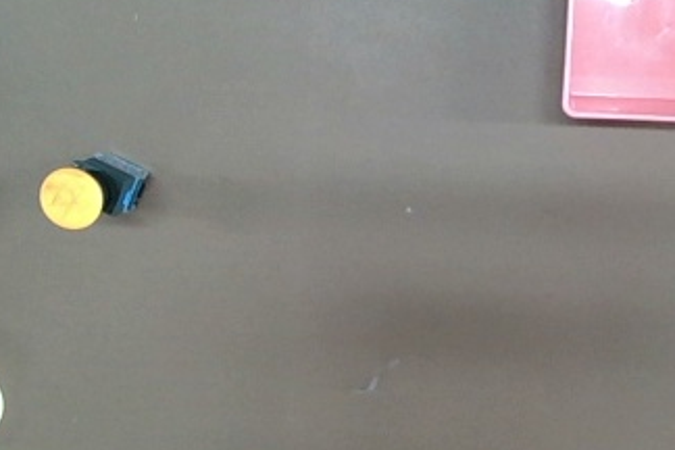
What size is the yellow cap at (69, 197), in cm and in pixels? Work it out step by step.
Actual span ≈ 3.9 cm
Endpoints: (40, 197), (103, 197)
Span in the image = 103 - 40 = 63 px
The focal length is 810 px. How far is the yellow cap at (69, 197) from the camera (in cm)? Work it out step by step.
Depth = focal length × actual span / span in the image = 810 × 3.9 / 63 = 50.1 cm
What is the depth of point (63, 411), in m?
0.61
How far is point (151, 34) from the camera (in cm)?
55.4
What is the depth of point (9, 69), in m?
0.56
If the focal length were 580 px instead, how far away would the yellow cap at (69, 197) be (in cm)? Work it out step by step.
Depth = focal length × actual span / span in the image = 580 × 3.9 / 63 = 35.9 cm
